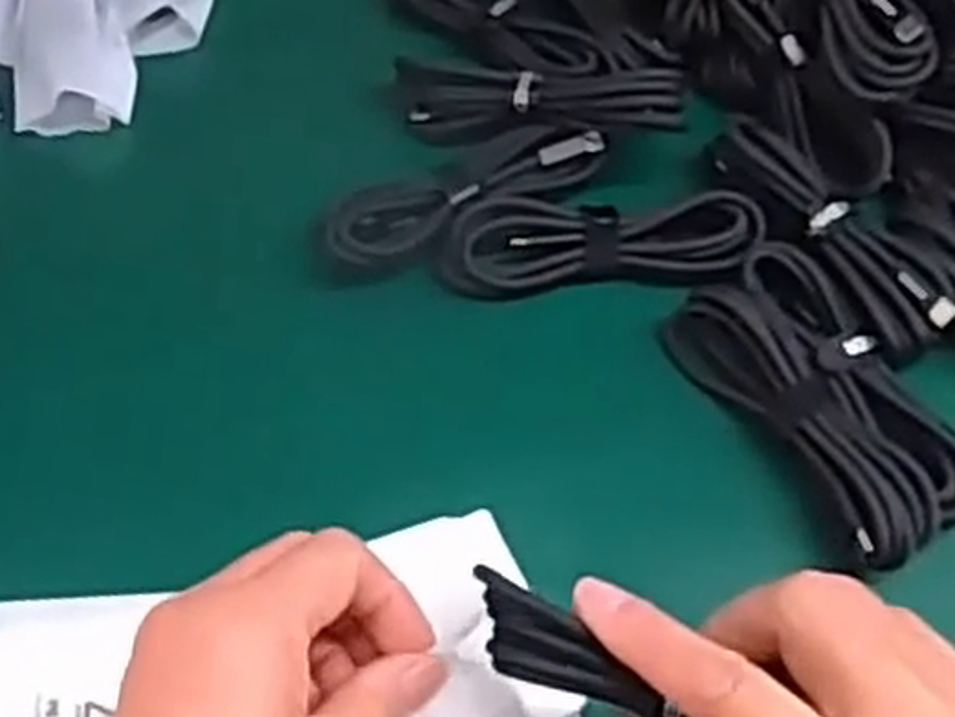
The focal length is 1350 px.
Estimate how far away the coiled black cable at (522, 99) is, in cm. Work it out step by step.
Edge pixels: (399, 94), (685, 106)
Actual span ~ 11.0 cm
Span in pixels = sqrt((685 - 399)**2 + (106 - 94)**2) = 286 px
Depth = focal length * actual span / span in pixels = 1350 * 11.0 / 286 = 51.9 cm
